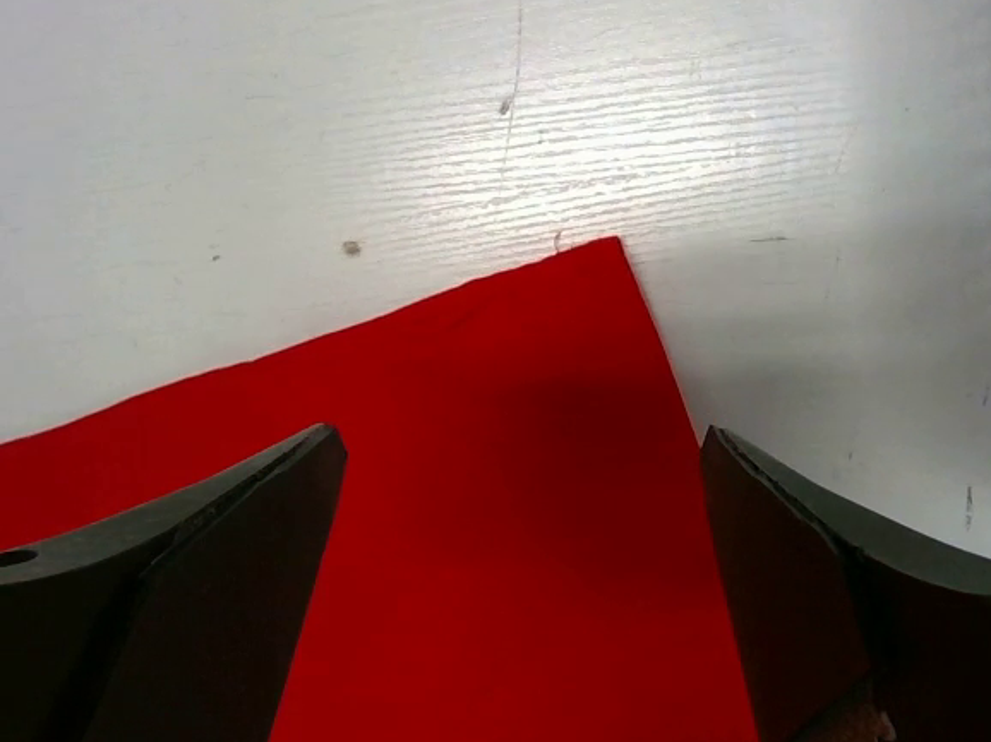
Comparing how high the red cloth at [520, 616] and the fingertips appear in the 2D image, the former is lower.
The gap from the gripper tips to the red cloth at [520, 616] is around 13.4 cm.
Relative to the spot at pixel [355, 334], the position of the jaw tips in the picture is lower.
